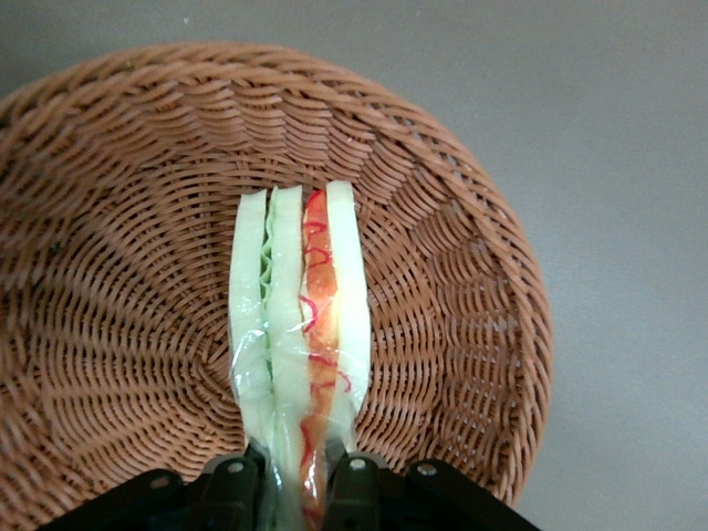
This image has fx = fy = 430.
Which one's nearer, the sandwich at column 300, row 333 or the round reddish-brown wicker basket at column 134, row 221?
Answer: The sandwich.
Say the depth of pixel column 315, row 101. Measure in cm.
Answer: 17.2 cm.
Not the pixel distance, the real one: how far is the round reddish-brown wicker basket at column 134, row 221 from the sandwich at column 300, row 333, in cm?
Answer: 12.0 cm.
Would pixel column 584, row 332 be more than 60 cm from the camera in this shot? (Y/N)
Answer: N.
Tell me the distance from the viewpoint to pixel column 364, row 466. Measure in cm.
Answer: 11.8 cm.
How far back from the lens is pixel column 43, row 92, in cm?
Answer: 15.8 cm.
